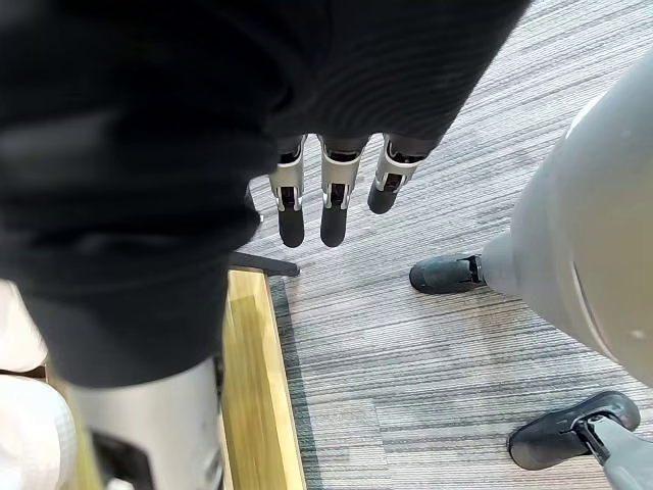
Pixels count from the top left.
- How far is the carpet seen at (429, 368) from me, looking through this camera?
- About 53 cm.
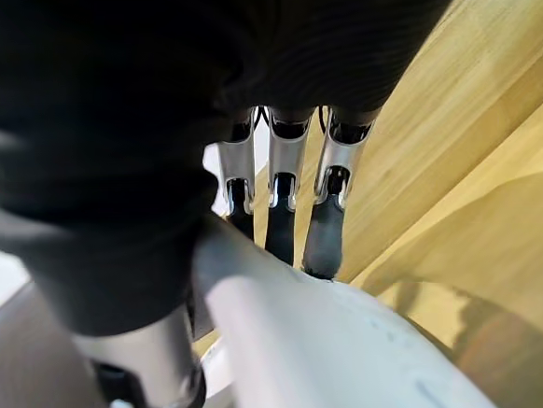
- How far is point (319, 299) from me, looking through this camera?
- About 6 cm.
